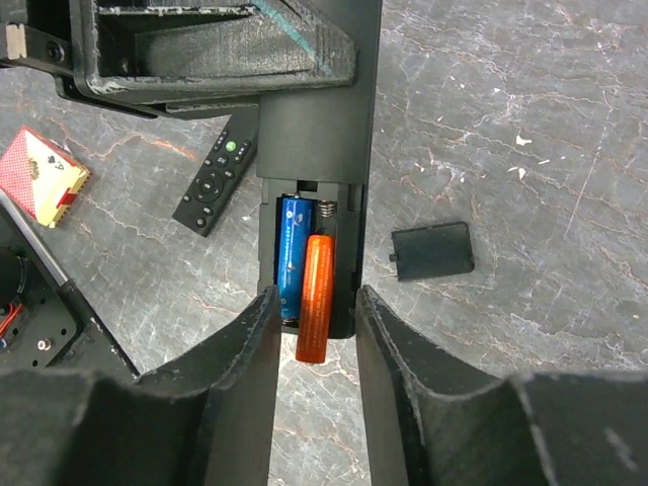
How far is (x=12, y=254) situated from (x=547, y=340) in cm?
46.2

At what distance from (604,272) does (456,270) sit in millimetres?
98

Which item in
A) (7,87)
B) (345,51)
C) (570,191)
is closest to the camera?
(345,51)

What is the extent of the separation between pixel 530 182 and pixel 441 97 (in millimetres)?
96

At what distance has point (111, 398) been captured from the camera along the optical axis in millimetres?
35

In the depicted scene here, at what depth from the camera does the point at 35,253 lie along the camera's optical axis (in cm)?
42.6

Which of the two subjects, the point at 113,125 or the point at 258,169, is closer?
the point at 258,169

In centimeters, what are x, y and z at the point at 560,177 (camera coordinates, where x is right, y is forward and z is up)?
(17.1, 31.5, 4.7)

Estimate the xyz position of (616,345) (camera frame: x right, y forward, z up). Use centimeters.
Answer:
(19.3, 28.7, -6.8)

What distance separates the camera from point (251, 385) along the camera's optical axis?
8.2 cm

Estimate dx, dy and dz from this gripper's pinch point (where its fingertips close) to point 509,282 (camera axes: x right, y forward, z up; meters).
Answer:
(0.134, 0.162, -0.011)

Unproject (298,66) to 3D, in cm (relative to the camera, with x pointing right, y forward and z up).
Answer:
(-0.8, 13.3, 5.4)

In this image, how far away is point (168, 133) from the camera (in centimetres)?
41.5

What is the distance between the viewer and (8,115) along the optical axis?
0.477 metres

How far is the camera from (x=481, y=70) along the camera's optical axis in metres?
0.346

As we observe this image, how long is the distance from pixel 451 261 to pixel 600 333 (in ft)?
0.353

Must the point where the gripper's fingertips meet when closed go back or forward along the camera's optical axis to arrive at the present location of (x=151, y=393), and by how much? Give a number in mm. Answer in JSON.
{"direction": "back", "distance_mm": 108}

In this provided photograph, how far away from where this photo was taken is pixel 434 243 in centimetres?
32.7

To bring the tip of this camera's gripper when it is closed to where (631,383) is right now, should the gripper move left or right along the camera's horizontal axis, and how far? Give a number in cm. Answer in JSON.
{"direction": "right", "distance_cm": 2.6}

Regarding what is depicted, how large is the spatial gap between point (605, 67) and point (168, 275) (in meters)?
0.386

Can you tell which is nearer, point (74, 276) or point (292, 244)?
point (292, 244)

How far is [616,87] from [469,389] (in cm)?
34.1

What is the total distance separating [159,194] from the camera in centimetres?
40.4

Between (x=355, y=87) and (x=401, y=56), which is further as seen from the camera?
(x=401, y=56)

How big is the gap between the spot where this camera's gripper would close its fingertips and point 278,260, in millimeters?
18

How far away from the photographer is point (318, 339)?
143 mm

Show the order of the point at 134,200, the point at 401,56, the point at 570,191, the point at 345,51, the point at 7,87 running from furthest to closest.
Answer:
1. the point at 7,87
2. the point at 134,200
3. the point at 401,56
4. the point at 570,191
5. the point at 345,51
